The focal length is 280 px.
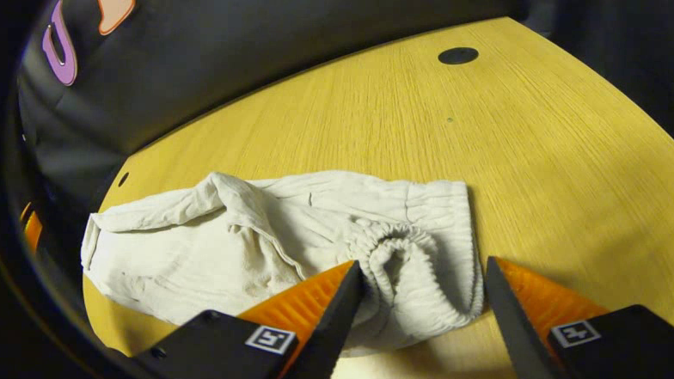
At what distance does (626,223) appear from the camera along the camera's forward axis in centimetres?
9.4

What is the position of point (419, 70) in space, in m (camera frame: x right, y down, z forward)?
(0.097, -0.169, 0.302)

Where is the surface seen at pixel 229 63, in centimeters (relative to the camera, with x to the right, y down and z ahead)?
(-22.7, -25.6, 45.8)

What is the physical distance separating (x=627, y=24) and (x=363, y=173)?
0.624m

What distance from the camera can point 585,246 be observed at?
0.105m

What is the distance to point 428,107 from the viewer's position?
24.4 cm

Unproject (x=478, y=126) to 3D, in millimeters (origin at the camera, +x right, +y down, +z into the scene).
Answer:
(115, -58, 199)

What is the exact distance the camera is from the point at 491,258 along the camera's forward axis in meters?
0.125

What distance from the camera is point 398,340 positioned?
12.1 centimetres

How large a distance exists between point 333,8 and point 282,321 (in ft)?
1.553

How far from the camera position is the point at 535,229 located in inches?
5.05

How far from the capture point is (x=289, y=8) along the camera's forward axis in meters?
0.367

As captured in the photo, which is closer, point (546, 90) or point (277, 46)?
point (546, 90)

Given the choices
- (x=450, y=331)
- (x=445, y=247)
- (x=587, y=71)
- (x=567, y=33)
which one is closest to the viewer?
(x=450, y=331)

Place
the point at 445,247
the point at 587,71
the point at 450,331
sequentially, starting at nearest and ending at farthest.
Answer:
1. the point at 450,331
2. the point at 445,247
3. the point at 587,71

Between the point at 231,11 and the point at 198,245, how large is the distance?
1.383ft

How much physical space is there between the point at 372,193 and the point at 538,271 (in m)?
0.121

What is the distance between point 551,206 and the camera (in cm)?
13.0

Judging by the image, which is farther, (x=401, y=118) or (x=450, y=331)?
(x=401, y=118)

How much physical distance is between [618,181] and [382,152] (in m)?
0.188

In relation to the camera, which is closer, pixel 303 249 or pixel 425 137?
pixel 303 249

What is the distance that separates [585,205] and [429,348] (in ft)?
0.436

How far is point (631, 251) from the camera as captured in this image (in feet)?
0.275
